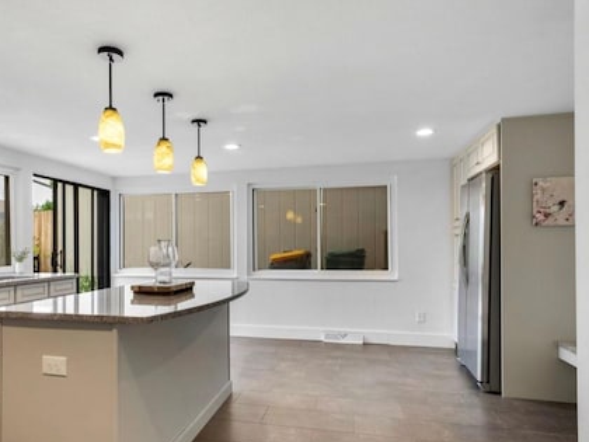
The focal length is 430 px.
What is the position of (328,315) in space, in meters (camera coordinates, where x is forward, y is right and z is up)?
(5.60, 0.43, -1.24)

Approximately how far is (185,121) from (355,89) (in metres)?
1.42

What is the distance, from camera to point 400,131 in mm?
4115

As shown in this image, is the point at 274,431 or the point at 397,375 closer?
the point at 274,431

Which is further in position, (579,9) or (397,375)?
(397,375)

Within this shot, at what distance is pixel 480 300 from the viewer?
3.88 meters

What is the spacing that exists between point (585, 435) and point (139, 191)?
5.76 m

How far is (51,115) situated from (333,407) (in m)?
3.20

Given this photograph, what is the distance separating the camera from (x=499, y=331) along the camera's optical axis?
3772 mm

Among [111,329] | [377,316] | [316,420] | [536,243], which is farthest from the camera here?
[377,316]

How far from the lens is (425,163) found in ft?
18.1

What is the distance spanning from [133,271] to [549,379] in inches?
204

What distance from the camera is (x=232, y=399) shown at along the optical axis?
3.37 meters

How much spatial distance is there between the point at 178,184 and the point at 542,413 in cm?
487

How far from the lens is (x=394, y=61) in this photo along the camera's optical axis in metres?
2.55

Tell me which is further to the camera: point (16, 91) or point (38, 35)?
point (16, 91)

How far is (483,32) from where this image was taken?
7.49ft

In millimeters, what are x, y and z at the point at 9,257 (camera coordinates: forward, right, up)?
(4202, -3058, -387)

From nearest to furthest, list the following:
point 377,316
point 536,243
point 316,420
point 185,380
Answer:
1. point 185,380
2. point 316,420
3. point 536,243
4. point 377,316

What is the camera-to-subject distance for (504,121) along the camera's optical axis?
12.3 feet

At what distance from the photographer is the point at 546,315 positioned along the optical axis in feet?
11.9

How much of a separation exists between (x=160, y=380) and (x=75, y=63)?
1.85 meters

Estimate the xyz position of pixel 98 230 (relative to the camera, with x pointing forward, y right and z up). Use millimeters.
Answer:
(5997, -2904, -144)
